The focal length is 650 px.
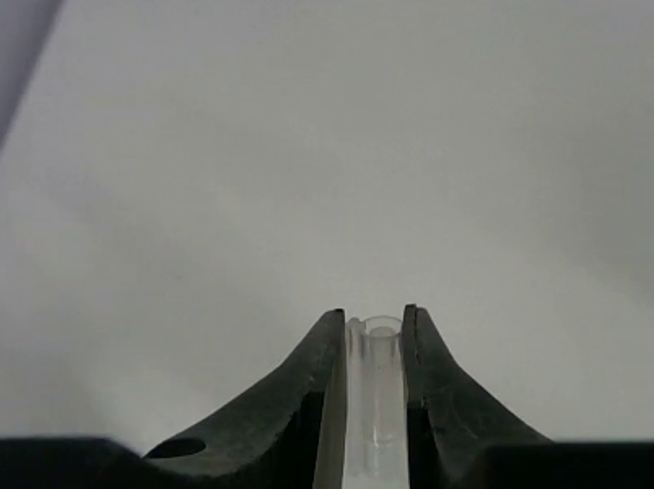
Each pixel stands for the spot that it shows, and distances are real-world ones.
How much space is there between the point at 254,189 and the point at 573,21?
0.711 feet

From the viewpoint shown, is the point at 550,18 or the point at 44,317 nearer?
the point at 550,18

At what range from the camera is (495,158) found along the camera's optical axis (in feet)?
1.066

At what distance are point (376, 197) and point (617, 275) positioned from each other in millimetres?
140

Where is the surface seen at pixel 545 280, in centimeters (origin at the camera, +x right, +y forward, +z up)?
(10.4, 29.7, -1.7)

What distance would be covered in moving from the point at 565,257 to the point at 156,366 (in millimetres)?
281

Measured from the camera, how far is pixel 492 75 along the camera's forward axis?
335mm

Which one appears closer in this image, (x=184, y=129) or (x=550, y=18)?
(x=550, y=18)

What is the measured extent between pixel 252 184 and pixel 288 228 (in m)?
0.045

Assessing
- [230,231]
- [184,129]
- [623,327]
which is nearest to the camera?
[623,327]

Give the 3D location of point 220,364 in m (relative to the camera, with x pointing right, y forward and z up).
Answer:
(-0.065, 0.411, -0.075)

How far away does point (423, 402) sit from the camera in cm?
9.0

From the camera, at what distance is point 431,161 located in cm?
34.7

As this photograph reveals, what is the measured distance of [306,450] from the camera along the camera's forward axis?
0.079 m

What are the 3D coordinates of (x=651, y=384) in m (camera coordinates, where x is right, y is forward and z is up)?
(0.139, 0.261, -0.060)

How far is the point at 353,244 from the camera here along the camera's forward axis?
36.8 centimetres

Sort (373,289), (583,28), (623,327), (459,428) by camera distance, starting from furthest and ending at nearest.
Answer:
1. (373,289)
2. (583,28)
3. (623,327)
4. (459,428)

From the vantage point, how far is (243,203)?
42.6 cm

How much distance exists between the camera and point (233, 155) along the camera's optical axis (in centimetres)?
44.0

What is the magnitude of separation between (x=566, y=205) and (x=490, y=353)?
0.081 metres

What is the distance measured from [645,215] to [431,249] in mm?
108

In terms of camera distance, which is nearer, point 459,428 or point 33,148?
point 459,428

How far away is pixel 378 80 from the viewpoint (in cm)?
38.0
